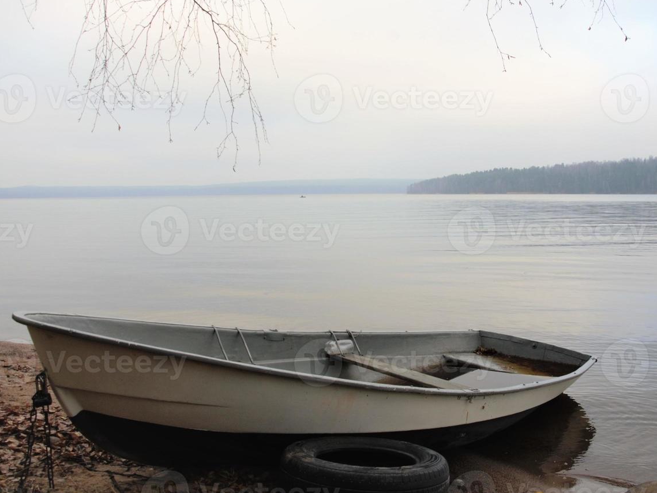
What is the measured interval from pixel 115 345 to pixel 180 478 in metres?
1.46

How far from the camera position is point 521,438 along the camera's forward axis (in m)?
7.98

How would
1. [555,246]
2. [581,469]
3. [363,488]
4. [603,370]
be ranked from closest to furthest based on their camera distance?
[363,488] → [581,469] → [603,370] → [555,246]

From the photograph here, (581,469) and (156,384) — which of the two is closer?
(156,384)

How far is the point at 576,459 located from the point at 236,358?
424 centimetres

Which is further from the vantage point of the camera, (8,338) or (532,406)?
(8,338)

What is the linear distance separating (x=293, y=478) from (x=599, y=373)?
790 centimetres

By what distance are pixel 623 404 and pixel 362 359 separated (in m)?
4.64

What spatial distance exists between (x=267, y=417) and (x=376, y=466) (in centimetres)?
117

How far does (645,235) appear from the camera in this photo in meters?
41.3

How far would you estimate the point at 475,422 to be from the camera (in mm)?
6587

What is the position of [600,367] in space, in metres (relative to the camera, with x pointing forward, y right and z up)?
(11.43, 4.99, -2.22)

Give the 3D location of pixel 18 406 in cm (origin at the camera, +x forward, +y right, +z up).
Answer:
(726, -345, -178)

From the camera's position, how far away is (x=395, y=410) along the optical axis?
5787mm

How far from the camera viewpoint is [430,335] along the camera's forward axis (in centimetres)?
914

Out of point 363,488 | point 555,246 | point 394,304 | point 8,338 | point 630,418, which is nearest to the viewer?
point 363,488

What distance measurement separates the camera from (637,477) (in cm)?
706

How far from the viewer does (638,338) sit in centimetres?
1363

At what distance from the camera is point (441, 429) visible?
6.28 meters

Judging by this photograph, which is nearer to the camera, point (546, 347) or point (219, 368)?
point (219, 368)

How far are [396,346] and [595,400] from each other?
3.41 meters

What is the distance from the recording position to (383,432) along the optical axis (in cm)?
580

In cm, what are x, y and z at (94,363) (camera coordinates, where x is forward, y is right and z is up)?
(488, -175, -88)
